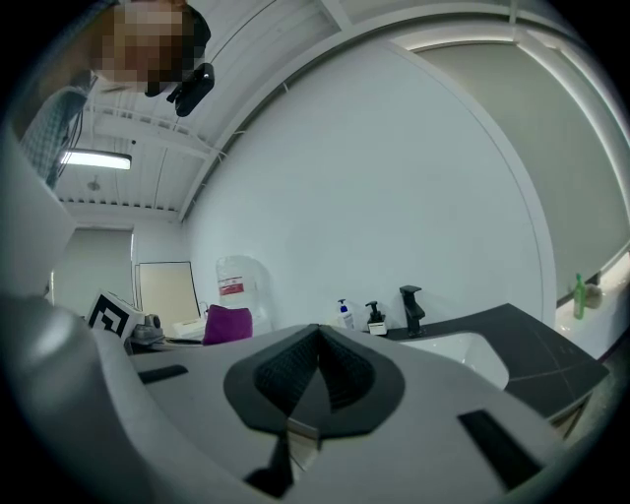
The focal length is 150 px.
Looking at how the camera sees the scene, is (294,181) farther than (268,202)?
No

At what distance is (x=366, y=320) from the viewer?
2.104 feet

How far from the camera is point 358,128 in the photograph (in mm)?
662

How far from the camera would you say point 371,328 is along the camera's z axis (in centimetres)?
55.3

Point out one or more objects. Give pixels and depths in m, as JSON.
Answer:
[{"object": "black-pump dispenser", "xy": [375, 316], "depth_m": 0.585}, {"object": "blue-pump bottle", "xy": [345, 315], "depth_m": 0.630}]

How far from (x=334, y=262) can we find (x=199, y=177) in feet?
8.06

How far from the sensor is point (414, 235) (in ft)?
1.77

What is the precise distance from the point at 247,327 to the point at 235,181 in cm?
161.5

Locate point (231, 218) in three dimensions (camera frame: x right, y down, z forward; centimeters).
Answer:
(-84.8, -33.1, 135.4)

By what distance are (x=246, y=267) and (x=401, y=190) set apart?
1065mm

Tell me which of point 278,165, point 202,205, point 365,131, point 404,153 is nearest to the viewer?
point 404,153

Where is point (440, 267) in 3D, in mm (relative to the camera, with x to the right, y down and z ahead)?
(484, 63, 483)

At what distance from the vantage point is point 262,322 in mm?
951

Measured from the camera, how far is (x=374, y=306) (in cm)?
59.2

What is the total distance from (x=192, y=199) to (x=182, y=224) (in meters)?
0.87

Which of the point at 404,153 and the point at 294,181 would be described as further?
the point at 294,181

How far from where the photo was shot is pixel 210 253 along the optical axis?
1687mm

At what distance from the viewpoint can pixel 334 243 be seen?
742 millimetres
